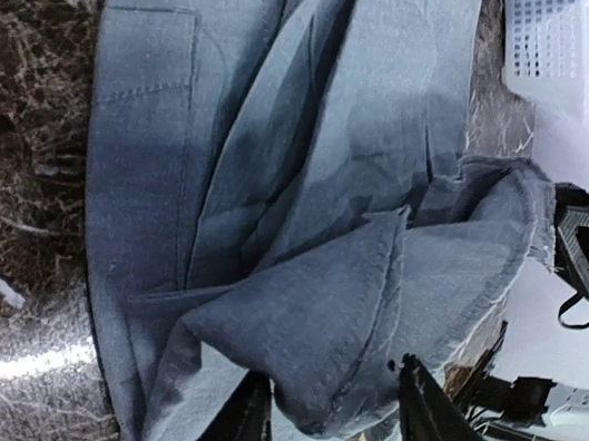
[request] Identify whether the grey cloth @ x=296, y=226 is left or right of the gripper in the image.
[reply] Left.
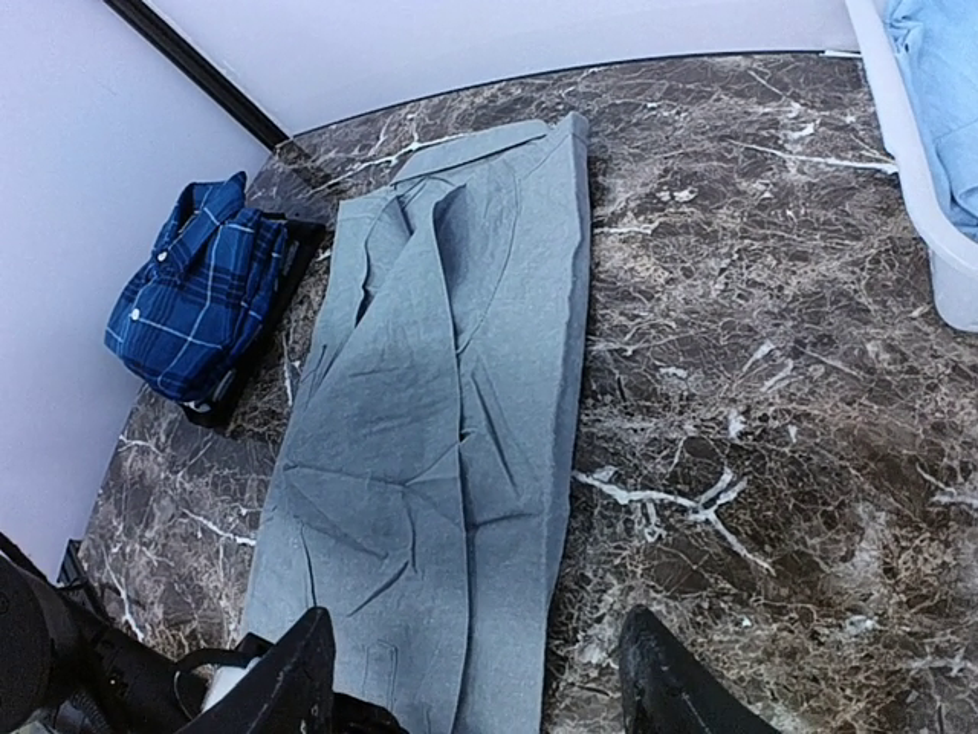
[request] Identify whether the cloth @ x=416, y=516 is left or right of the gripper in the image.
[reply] Left.
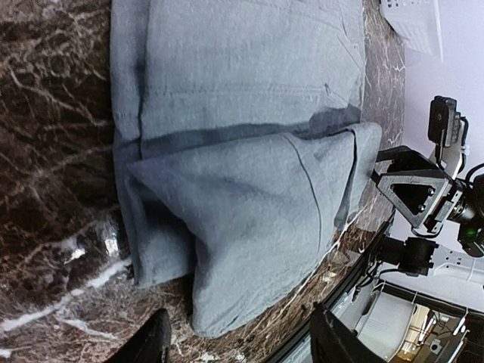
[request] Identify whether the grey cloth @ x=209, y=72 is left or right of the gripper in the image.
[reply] Left.
